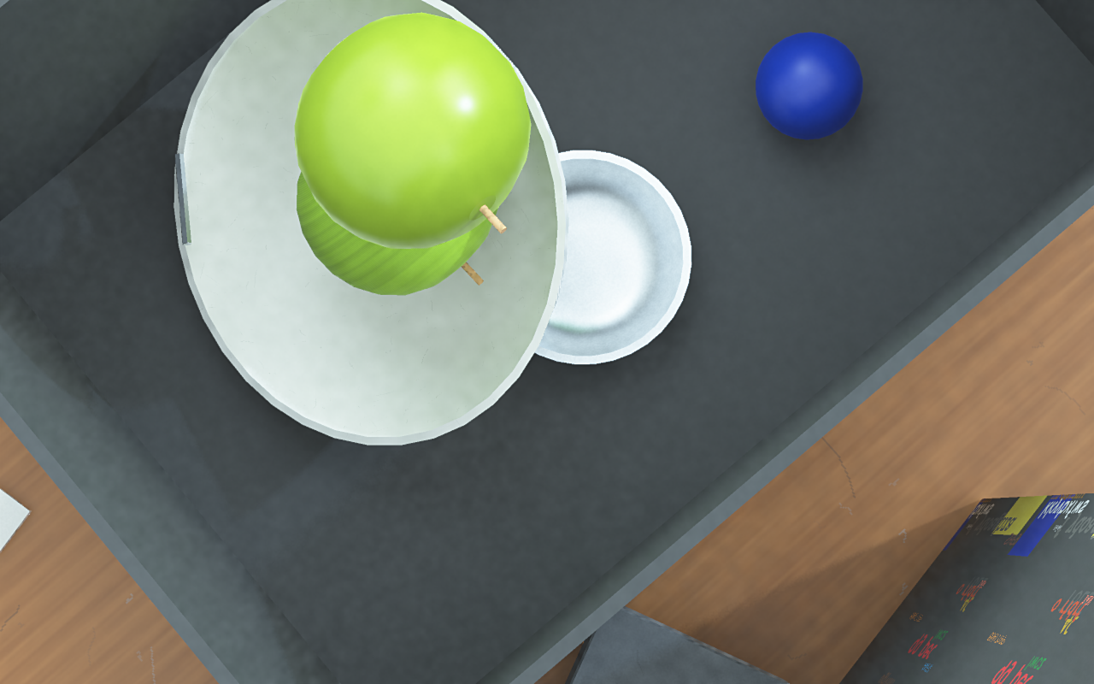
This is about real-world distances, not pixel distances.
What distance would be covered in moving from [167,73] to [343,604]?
8.33 inches

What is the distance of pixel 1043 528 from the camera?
0.61 metres

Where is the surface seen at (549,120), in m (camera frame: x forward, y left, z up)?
(0.750, -0.001, 0.085)

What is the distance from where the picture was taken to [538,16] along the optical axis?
0.75 m

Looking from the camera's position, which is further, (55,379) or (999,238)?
(999,238)

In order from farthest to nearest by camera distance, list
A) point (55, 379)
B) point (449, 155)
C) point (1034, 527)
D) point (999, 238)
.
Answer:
point (999, 238), point (55, 379), point (1034, 527), point (449, 155)

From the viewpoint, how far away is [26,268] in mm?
746

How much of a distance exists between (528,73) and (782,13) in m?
0.10

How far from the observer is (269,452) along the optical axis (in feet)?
2.42

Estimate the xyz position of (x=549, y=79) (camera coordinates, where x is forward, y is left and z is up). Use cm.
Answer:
(75.2, -0.1, 10.1)

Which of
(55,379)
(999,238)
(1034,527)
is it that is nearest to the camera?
(1034,527)

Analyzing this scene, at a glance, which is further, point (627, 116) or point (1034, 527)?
point (627, 116)

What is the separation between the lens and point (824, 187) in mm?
748

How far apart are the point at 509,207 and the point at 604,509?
0.398 feet

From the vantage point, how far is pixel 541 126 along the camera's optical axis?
64.5cm

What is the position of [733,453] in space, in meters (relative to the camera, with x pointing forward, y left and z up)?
(0.739, -0.071, -0.042)

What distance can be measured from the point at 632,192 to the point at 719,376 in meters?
0.08

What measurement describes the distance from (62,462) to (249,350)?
15.5 cm

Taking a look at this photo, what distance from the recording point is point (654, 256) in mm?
739

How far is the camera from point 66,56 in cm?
65.4

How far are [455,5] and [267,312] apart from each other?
139mm

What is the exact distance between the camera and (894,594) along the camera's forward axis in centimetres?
73.7

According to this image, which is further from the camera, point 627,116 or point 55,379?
point 627,116
